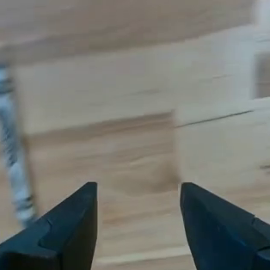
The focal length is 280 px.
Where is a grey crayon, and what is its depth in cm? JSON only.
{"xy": [8, 146], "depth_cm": 14.5}
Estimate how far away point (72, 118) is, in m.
0.14
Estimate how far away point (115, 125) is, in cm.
14.0
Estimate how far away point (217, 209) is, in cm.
8.0
